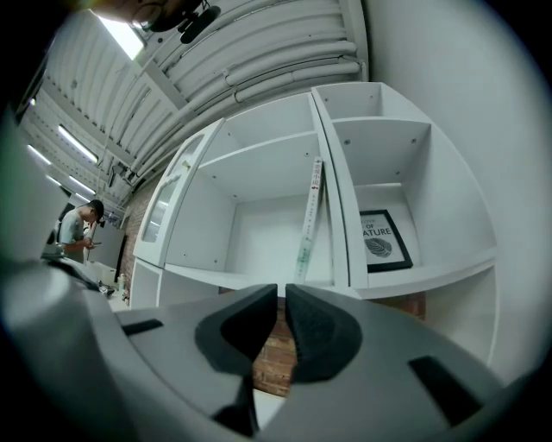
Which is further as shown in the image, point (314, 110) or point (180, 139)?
point (180, 139)

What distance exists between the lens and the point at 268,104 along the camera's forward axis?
0.43 metres

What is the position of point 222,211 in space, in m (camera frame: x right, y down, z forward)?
(-0.220, -0.030, 0.492)

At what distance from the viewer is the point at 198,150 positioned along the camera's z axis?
1.319 feet

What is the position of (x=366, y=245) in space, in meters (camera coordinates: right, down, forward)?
(0.234, 0.069, 0.303)

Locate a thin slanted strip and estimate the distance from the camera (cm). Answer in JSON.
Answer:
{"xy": [309, 220], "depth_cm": 17.4}

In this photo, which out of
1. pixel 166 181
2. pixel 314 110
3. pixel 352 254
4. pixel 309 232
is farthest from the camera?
pixel 166 181

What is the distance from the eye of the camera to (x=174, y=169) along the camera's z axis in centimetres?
47.3

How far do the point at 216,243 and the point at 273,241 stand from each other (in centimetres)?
21.2

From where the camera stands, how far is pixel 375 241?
301 mm

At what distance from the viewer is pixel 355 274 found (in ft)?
0.43

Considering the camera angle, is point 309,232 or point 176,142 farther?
point 176,142

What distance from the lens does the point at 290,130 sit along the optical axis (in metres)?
0.54

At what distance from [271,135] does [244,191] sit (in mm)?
321

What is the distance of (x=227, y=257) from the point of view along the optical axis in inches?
19.24

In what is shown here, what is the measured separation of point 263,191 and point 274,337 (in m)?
0.54

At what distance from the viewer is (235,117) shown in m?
0.49
